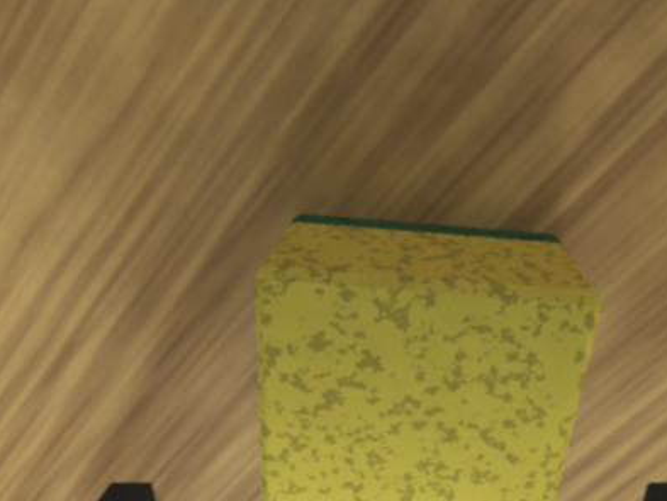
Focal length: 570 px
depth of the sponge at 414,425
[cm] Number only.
11.8
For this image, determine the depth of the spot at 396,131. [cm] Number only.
13.5
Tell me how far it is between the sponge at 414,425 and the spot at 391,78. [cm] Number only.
7.7
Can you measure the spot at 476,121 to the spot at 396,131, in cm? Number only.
1.9
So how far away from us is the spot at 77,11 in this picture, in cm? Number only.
13.6
